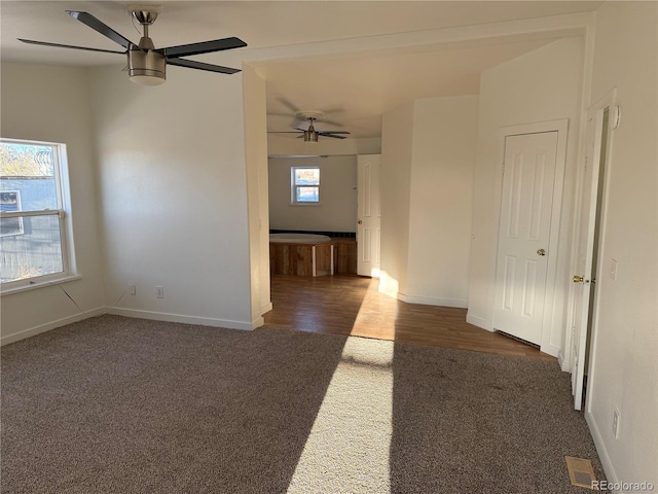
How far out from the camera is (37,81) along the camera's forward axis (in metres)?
3.81

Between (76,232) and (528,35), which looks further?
(76,232)

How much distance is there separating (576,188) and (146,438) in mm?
3489

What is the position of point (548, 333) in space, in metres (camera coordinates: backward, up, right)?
(-3.50, -0.76, 1.92)

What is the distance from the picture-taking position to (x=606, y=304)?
7.20 ft

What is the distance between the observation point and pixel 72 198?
424cm

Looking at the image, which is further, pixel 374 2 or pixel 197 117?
pixel 197 117

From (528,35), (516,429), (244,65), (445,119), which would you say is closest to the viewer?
(516,429)

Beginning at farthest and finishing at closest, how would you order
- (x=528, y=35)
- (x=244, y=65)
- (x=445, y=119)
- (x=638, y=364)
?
(x=445, y=119) → (x=244, y=65) → (x=528, y=35) → (x=638, y=364)

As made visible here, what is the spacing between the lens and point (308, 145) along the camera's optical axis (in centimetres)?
780

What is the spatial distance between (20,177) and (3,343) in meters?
1.55

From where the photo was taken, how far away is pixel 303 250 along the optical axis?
22.5ft

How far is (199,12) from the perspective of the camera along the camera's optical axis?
2.73m

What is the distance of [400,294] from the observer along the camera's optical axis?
211 inches

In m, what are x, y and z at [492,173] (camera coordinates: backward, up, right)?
(-3.95, 0.73, 1.62)

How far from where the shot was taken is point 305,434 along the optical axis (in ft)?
7.65

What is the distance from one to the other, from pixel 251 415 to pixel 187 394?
56cm

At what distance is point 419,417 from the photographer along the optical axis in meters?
2.51

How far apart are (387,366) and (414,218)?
7.64ft

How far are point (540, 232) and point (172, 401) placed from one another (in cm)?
327

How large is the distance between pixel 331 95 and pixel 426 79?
116cm

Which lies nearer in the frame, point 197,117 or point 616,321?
point 616,321

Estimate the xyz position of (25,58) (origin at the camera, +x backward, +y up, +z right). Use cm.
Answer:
(-354, 167, -269)
